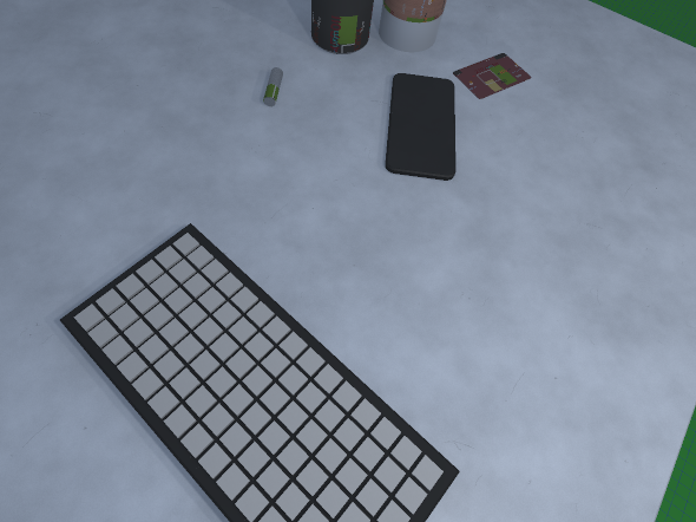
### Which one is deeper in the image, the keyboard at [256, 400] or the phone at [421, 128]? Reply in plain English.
Comparing the phone at [421, 128] with the keyboard at [256, 400], the object at greater depth is the phone.

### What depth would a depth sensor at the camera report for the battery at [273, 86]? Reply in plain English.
Looking through the camera, the battery at [273, 86] is about 495 millimeters away.

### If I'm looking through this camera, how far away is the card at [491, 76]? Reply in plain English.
The distance from the camera to the card at [491, 76] comes out to 553 millimeters.

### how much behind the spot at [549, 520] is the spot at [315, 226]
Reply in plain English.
Compared with the spot at [549, 520], the spot at [315, 226] is farther from the lens by 103 millimeters.

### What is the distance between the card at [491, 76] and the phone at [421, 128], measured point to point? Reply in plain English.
The 3D distance between the card at [491, 76] and the phone at [421, 128] comes to 142 millimeters.

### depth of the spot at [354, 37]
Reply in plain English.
From the lens, the spot at [354, 37] is about 532 millimeters away.

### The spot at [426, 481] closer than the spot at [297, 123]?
yep

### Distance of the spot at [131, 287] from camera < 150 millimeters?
nope

